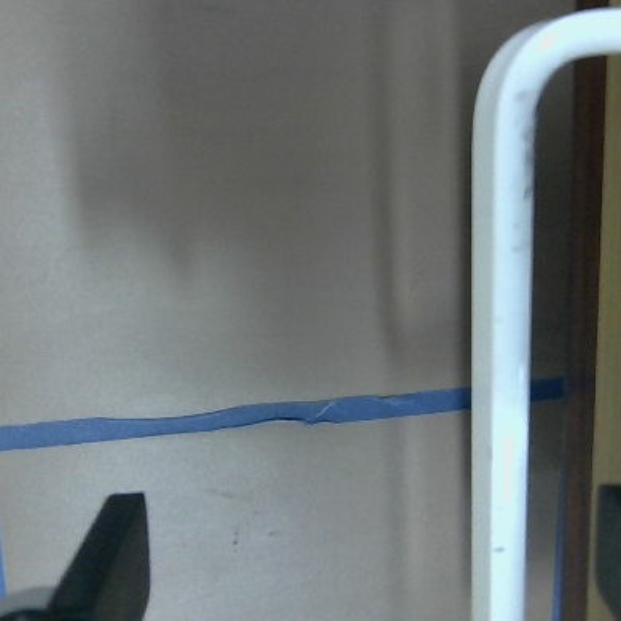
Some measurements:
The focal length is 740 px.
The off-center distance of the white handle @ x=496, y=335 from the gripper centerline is 2 centimetres to the right.
